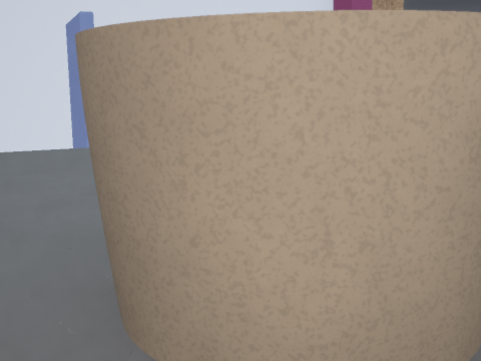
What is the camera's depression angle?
approx. 10 degrees
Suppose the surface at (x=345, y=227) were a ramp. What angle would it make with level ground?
approx. 83 degrees
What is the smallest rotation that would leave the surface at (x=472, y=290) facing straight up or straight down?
approx. 82 degrees
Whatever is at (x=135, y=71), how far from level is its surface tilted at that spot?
approx. 87 degrees
